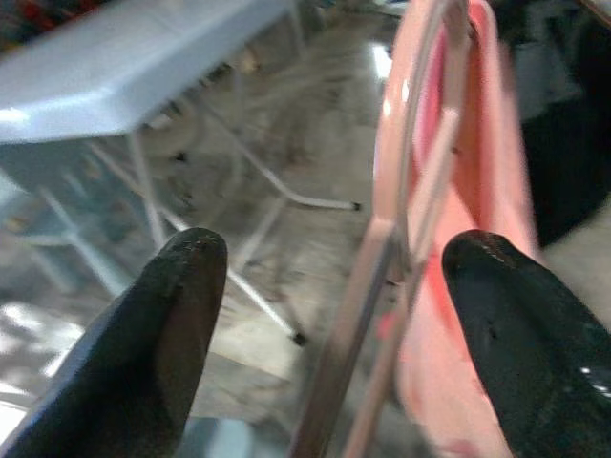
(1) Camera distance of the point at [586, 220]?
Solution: 92.2 cm or so.
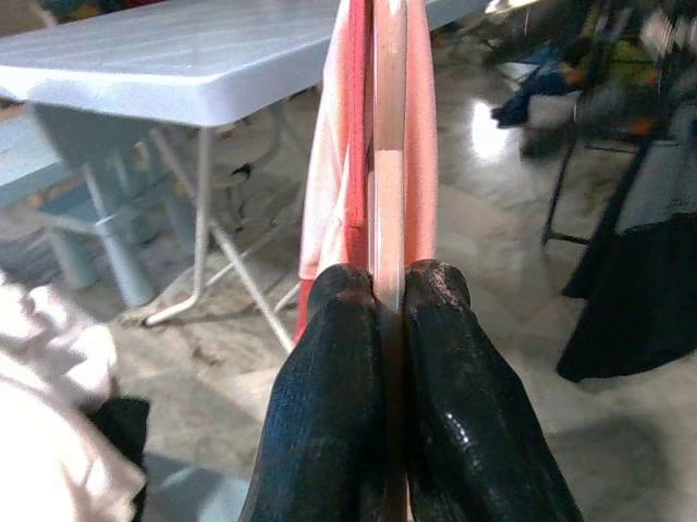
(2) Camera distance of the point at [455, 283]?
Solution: 8.3 cm or so.
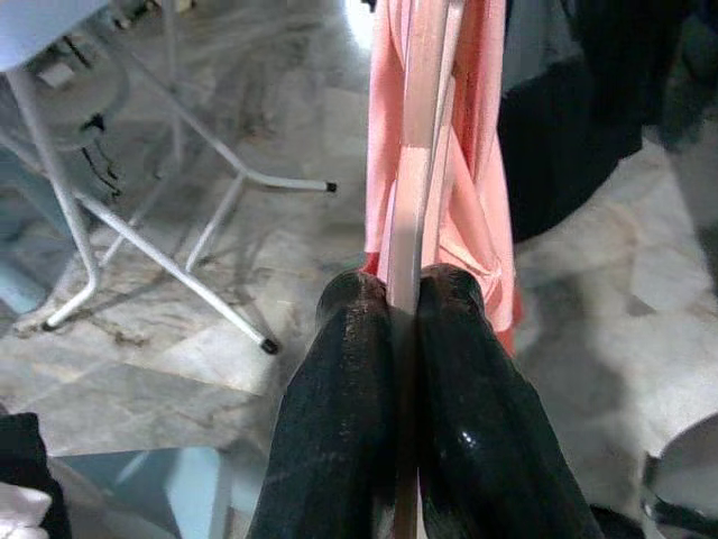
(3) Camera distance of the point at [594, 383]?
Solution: 82.8 cm or so.
